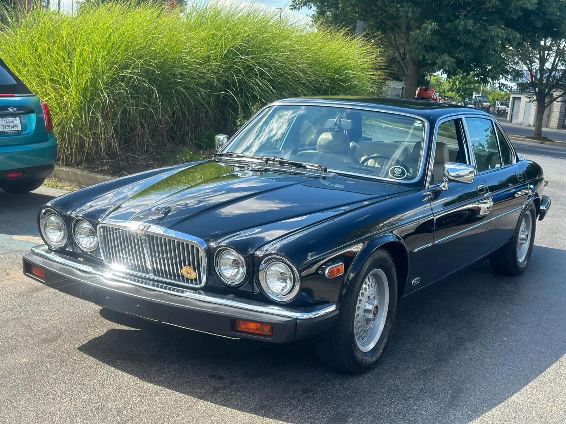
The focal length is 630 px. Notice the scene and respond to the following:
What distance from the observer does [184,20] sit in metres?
11.2

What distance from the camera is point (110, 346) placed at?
3.81m

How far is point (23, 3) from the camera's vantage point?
40.4 feet

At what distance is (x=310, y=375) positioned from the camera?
3.59m

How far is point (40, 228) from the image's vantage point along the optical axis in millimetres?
3922

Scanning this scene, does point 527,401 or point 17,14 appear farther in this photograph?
point 17,14

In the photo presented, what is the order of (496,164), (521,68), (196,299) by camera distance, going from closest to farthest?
(196,299) < (496,164) < (521,68)

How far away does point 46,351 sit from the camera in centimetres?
369

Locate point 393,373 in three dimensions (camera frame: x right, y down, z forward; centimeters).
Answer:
(65, 95, 372)

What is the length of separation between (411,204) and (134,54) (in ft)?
21.4

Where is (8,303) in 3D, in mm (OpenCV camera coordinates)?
(-1909, 639, 4418)

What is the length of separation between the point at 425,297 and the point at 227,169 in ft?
6.57

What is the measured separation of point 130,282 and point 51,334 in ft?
3.04

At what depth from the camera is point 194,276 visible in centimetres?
330

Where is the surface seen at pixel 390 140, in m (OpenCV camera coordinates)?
(0.78, -0.52, 4.58)

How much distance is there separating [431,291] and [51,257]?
294 cm

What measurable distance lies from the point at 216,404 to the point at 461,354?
173 centimetres

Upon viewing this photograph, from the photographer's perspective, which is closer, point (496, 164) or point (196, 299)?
point (196, 299)

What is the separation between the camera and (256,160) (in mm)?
4672

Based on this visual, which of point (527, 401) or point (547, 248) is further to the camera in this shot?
point (547, 248)

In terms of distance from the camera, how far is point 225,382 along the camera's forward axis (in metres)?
3.43

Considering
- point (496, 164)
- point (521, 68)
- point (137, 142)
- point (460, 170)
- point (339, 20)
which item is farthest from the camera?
point (521, 68)

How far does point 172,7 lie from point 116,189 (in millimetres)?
8822
